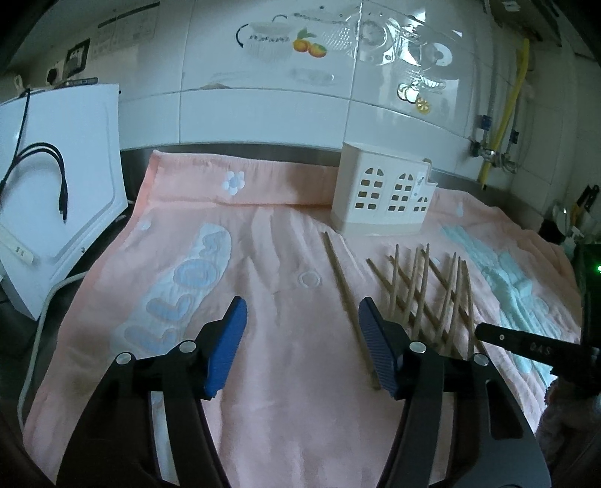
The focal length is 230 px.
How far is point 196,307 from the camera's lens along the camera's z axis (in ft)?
0.704

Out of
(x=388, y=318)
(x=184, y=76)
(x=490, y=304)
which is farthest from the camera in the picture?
(x=184, y=76)

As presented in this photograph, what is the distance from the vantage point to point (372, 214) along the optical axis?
0.367 m

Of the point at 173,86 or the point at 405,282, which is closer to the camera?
the point at 405,282

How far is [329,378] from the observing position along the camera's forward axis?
0.555 ft

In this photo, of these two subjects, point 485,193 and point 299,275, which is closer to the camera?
point 299,275

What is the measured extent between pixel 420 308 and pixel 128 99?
0.623 m

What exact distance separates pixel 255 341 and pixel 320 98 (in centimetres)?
41.8

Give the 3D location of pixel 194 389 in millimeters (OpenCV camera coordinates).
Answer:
(-33, 45, 55)

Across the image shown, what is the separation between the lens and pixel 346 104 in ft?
1.288

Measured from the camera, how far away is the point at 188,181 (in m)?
0.378

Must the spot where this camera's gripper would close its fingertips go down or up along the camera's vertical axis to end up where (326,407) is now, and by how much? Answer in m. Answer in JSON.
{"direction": "down", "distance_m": 0.093}

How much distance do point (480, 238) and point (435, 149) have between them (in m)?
0.252

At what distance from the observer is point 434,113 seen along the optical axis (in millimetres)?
414

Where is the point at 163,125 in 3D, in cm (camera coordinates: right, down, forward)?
(-27.5, -23.3, 35.5)

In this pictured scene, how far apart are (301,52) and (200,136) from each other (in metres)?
0.253

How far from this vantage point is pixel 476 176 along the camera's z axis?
51.9 cm

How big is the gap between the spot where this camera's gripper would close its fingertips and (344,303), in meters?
0.129

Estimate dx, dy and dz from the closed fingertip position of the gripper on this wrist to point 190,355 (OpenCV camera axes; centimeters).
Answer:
(-4.0, 0.6, -6.1)

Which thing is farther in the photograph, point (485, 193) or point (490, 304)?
point (485, 193)

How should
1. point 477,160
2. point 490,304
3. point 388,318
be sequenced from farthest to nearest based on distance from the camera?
point 477,160 → point 490,304 → point 388,318

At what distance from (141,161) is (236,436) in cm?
48.1

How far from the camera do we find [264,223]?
0.373m

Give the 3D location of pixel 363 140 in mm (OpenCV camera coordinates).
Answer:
(126, -213, 440)

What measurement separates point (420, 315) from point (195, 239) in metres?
0.320

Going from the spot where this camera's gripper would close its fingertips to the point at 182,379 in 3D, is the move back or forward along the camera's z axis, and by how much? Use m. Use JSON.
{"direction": "back", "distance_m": 0.073}

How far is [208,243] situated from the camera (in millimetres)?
313
